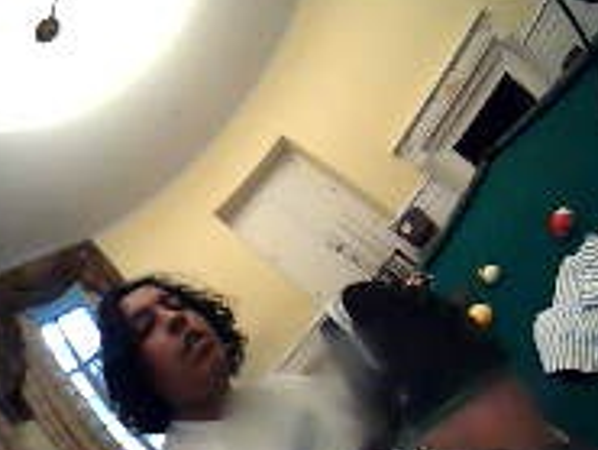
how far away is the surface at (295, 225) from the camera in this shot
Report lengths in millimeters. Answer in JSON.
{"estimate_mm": 3465}
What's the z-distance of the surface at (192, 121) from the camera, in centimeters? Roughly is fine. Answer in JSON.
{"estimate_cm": 331}
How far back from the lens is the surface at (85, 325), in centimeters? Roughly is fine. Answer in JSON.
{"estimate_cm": 230}
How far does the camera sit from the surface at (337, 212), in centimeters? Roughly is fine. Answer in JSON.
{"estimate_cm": 351}
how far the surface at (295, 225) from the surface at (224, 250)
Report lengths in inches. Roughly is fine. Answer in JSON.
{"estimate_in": 41}
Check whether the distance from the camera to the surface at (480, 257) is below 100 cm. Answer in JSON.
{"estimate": true}
